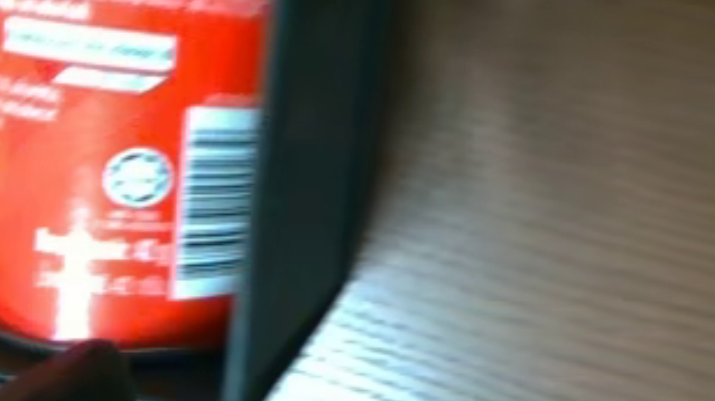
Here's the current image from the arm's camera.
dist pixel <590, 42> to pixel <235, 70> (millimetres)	95
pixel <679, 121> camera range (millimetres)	185
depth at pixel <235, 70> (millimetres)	141
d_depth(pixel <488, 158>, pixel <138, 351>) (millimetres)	48
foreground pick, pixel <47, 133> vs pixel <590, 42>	pixel <47, 133>
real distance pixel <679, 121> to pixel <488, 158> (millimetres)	51
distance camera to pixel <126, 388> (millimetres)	104
